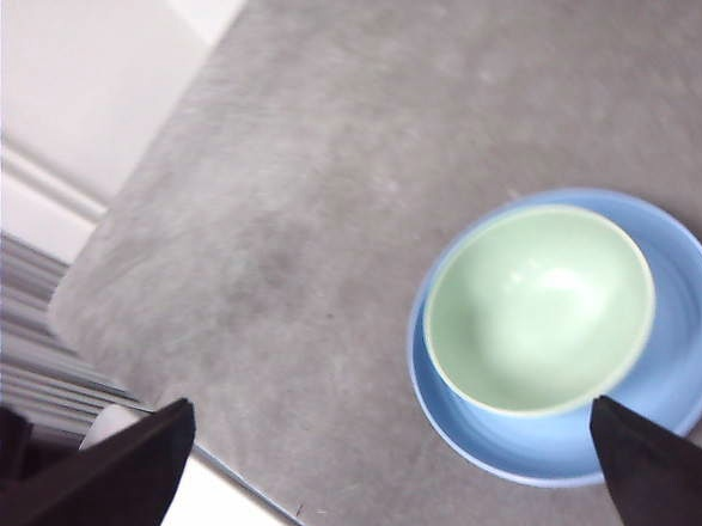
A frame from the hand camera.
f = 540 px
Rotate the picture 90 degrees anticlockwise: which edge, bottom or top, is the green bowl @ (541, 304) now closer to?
top
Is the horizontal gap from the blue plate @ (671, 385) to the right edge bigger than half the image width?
no
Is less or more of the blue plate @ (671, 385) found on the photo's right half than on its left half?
more
